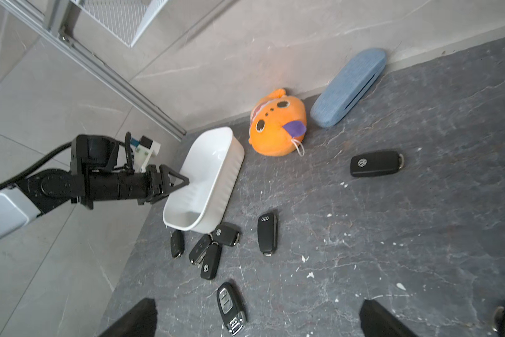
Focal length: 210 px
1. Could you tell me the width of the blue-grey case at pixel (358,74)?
The width of the blue-grey case at pixel (358,74) is 0.060 m.
